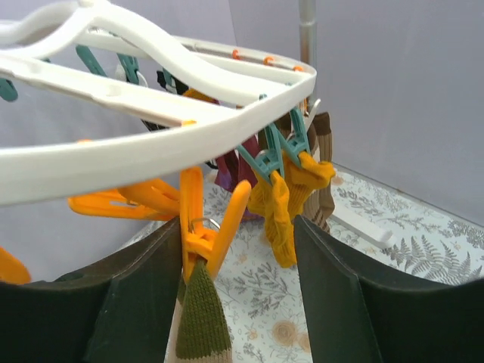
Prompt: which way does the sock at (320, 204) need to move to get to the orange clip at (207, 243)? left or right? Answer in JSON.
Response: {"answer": "left"}

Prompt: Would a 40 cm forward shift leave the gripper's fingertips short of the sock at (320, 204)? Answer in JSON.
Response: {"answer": false}

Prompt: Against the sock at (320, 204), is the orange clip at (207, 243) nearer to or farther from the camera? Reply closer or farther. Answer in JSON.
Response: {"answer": "closer"}

